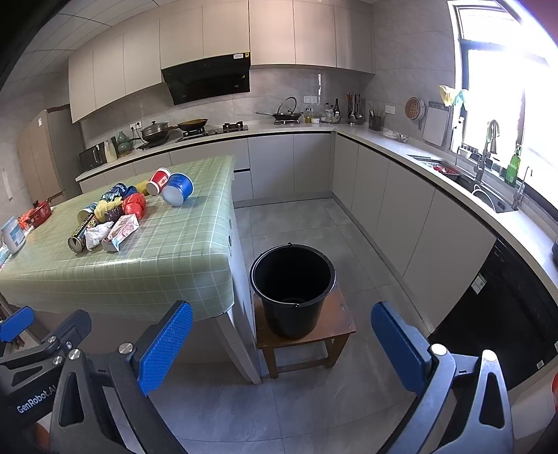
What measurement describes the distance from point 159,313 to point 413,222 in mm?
1281

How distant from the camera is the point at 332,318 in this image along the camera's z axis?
0.736m

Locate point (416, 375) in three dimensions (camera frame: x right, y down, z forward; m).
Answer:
(0.055, 0.054, 0.060)

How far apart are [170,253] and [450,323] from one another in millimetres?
1275

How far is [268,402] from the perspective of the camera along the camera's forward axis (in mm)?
812

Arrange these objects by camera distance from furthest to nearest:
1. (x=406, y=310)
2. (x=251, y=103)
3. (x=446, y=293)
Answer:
(x=251, y=103), (x=406, y=310), (x=446, y=293)

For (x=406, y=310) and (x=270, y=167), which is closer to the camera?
(x=406, y=310)

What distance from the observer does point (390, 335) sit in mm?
86

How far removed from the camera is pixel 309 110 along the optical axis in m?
2.127

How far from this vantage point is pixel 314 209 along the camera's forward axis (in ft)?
7.105

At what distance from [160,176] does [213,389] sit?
996mm

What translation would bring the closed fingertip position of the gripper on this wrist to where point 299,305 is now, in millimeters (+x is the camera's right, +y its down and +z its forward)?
(46, 121, 380)

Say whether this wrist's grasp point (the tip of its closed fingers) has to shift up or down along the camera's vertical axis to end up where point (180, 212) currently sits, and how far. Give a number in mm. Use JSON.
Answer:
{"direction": "up", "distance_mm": 106}

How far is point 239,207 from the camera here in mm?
2253

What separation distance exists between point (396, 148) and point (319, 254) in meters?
1.109

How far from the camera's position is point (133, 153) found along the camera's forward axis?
1.758 meters

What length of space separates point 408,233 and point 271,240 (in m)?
1.067

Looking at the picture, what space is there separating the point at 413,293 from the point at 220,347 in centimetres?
116.9

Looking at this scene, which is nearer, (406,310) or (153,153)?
(406,310)

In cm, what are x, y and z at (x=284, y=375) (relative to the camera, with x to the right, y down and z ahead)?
(1.7, 67.6, 92.7)

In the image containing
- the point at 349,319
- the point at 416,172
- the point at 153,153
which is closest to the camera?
the point at 349,319

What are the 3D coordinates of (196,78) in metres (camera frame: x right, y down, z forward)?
(-0.859, -1.656, 1.606)

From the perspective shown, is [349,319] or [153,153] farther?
[153,153]

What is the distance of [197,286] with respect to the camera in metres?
0.373

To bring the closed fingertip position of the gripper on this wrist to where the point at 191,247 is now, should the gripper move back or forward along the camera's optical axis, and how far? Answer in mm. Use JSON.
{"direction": "forward", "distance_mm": 249}

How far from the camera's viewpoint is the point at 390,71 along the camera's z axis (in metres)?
1.410

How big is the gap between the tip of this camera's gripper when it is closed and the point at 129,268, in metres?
0.371
